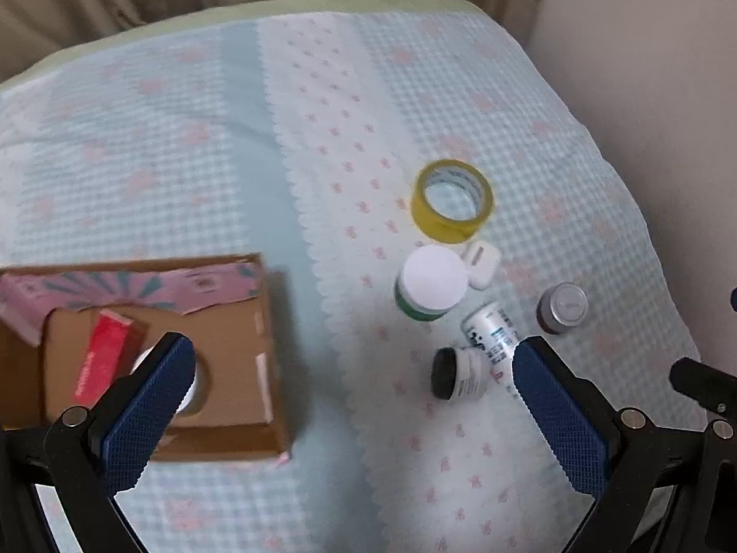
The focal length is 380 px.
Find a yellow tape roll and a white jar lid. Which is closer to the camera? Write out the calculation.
Yellow tape roll: at (445, 171), depth ~ 44.3 cm
White jar lid: at (435, 274), depth ~ 35.6 cm
Depths: 35.6 < 44.3
Closer to the camera: white jar lid
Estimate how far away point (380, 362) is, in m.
0.36
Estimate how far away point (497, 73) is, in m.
0.58
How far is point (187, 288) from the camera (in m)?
0.33
